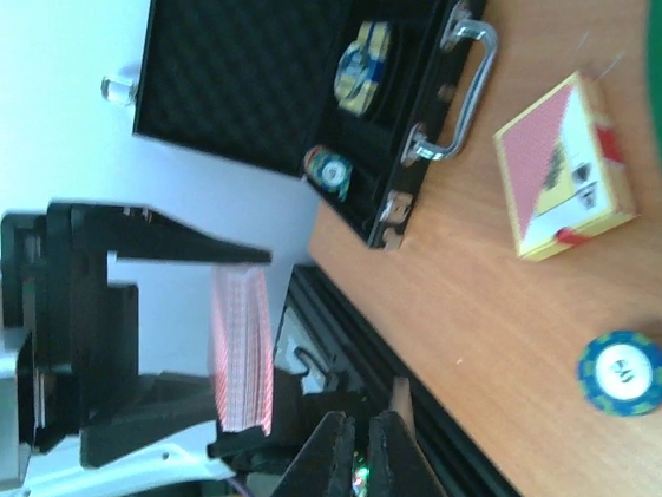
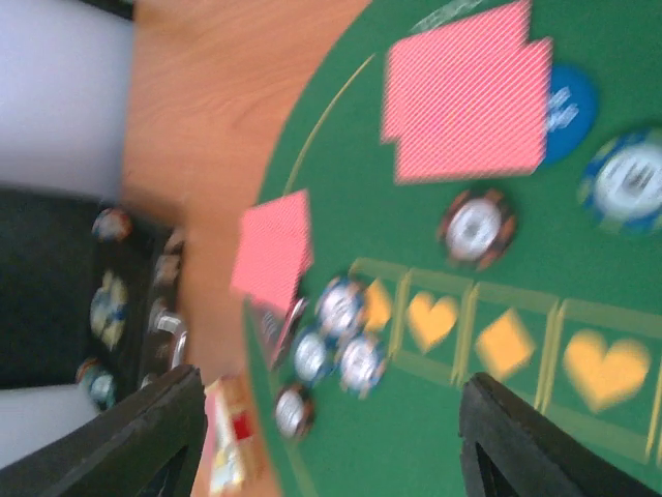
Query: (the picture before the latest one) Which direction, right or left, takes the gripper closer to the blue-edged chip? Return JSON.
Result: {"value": "right"}
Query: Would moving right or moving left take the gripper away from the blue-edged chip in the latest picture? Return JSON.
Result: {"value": "left"}
